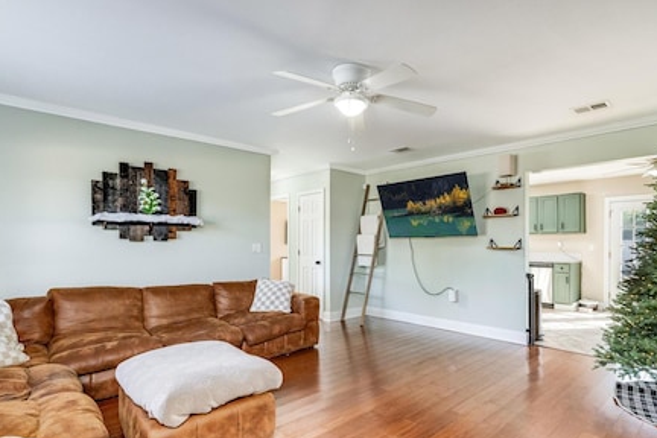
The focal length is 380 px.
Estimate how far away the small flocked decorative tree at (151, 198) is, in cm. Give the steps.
Edges: (145, 178), (145, 214)
True size ≈ 37.9 cm
Apparent size = 214 - 178 = 36 px
Distance = focal length × true size / apparent size = 380 × 37.9 / 36 = 400.1 cm
